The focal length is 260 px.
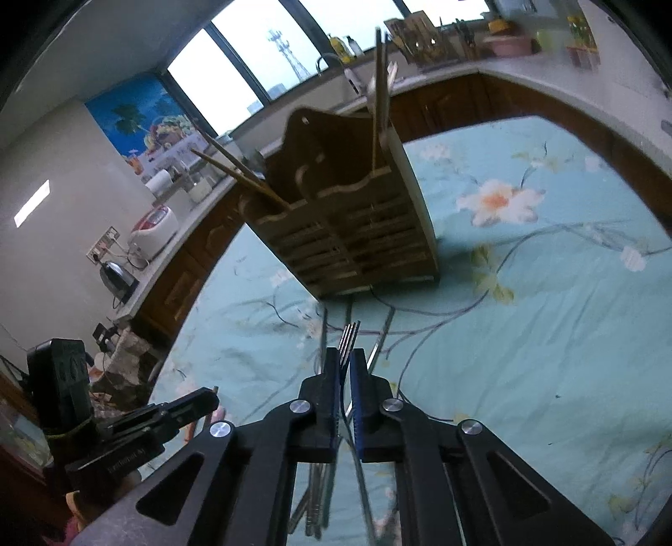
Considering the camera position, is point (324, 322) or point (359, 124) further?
point (324, 322)

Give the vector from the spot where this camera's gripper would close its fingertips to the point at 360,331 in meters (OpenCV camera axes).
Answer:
(0.017, 0.004, 0.113)

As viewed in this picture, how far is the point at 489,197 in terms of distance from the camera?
0.861 ft

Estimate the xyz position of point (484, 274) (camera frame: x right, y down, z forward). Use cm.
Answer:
(12.9, -1.3, 20.8)

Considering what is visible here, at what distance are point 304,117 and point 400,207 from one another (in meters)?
0.125

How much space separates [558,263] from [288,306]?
0.997 ft

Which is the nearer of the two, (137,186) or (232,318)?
(232,318)

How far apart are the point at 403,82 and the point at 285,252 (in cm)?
132.8

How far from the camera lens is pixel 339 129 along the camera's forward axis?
20.1 centimetres

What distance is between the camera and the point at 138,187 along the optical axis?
1.249m

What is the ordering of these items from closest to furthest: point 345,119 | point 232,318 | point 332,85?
1. point 345,119
2. point 232,318
3. point 332,85

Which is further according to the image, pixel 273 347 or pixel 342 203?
pixel 273 347

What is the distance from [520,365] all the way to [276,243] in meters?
0.233

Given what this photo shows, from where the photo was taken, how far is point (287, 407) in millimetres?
76

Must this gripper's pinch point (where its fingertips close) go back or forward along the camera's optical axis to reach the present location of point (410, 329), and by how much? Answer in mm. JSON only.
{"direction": "forward", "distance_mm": 86}

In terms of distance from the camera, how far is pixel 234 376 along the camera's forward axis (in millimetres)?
290

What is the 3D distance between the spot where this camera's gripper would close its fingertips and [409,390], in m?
0.082

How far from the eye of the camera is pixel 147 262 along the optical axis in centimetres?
118.9

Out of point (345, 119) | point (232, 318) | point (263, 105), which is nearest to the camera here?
point (345, 119)

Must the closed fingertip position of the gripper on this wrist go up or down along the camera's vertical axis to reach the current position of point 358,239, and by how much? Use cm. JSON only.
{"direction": "up", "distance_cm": 7.9}

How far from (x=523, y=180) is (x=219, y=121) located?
8.296ft

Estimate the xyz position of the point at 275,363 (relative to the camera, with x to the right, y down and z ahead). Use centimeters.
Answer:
(-7.2, 8.2, 27.0)

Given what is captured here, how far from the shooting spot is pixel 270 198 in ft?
0.794

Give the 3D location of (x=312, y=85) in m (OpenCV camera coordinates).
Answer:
(-0.204, -1.434, 1.412)

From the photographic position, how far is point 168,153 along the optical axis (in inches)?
61.54

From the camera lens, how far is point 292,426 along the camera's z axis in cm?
6.9

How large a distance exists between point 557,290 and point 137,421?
355mm
